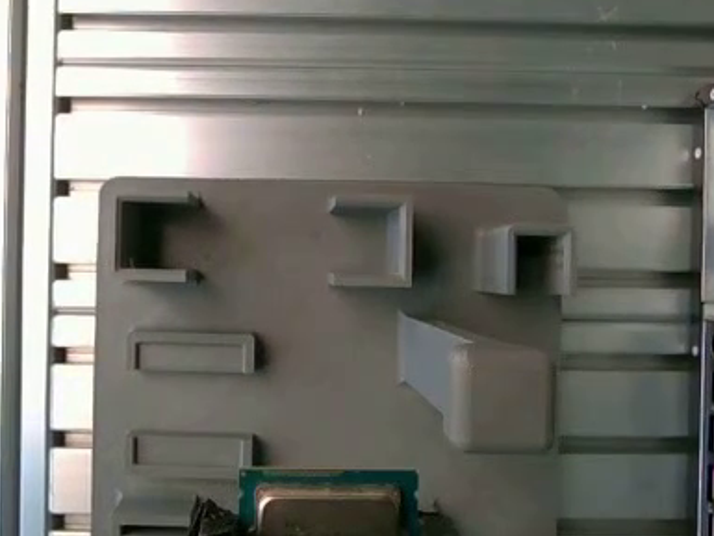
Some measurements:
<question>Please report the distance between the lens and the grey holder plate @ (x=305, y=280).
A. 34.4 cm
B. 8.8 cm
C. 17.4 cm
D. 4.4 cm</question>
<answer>A</answer>
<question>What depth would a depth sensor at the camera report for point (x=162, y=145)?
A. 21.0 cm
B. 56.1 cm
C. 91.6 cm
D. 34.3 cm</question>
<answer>D</answer>
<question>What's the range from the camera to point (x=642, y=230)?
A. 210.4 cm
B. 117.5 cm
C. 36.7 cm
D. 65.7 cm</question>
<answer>C</answer>
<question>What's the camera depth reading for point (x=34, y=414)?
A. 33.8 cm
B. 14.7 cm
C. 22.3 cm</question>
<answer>A</answer>
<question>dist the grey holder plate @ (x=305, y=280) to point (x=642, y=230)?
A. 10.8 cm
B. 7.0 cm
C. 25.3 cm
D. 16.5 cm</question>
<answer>D</answer>
